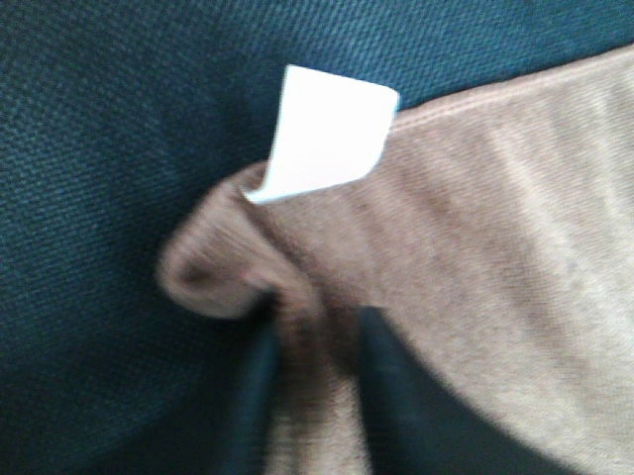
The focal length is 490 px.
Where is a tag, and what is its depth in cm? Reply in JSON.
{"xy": [322, 134], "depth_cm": 11.2}
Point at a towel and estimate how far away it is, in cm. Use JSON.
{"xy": [495, 248], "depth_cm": 13.1}
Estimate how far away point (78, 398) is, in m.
0.10
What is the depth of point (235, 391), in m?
0.09
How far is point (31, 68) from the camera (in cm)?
9.5
